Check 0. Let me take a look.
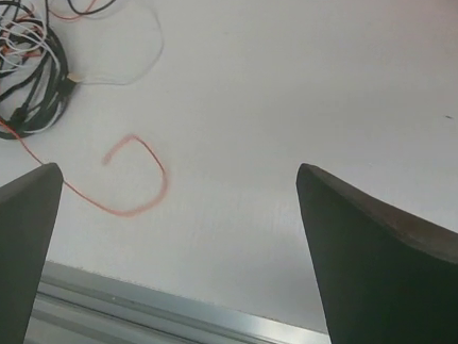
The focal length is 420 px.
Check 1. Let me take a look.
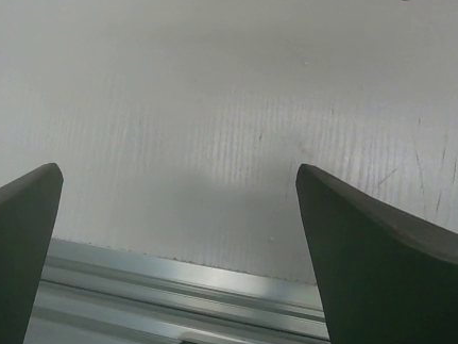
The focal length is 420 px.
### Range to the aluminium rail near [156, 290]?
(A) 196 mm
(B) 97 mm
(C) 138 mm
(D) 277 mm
D

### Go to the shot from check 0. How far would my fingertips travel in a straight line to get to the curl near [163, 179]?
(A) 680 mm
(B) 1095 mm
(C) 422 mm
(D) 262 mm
D

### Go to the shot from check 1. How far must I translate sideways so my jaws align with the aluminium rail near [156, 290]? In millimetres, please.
13 mm left

